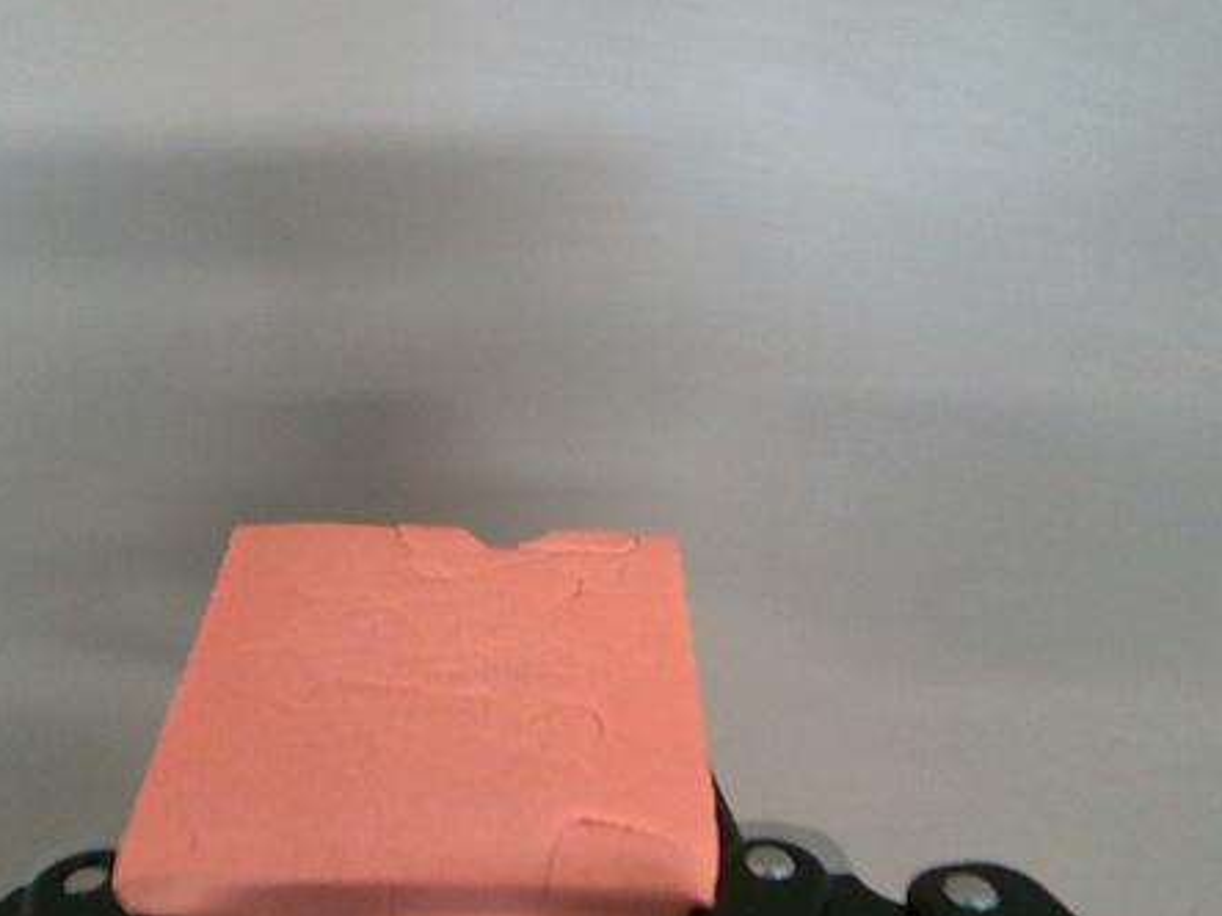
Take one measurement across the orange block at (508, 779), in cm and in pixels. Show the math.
True size ≈ 5.9 cm
Edges: (147, 779), (707, 779)
Apparent size = 707 − 147 = 560 px
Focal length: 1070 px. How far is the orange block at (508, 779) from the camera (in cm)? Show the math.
Depth = focal length × true size ÷ apparent size = 1070 × 5.9 ÷ 560 = 11.3 cm
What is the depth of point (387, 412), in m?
0.298
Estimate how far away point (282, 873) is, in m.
0.101
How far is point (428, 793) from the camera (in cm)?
10.9
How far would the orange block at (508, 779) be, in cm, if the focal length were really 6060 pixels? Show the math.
Depth = focal length × true size ÷ apparent size = 6060 × 5.9 ÷ 560 = 63.8 cm
